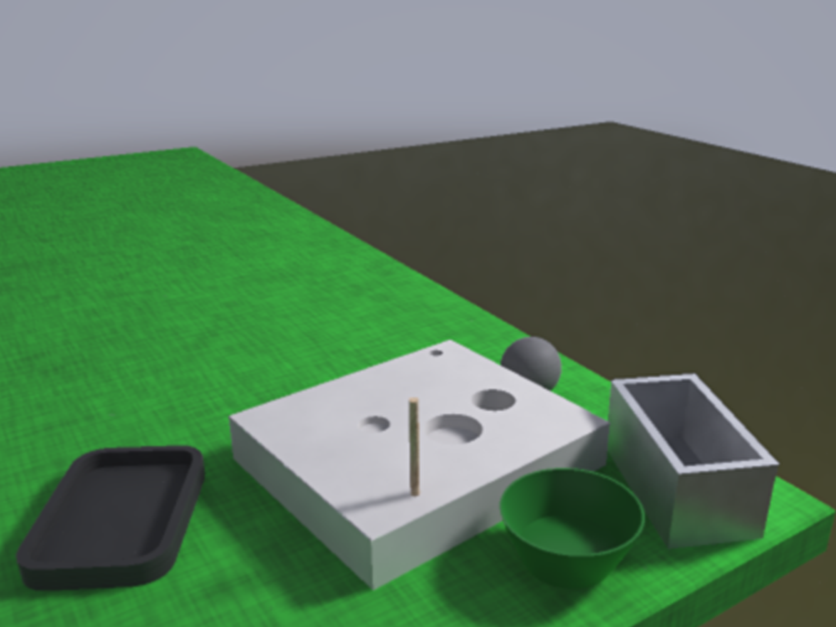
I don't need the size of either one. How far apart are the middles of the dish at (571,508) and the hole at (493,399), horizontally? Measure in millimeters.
109
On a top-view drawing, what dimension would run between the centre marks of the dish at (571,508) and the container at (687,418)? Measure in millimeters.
88
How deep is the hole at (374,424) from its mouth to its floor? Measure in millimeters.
5
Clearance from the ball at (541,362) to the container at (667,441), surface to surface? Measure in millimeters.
54
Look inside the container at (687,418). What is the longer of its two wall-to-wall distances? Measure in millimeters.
84
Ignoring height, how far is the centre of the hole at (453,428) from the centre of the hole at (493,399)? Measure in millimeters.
40
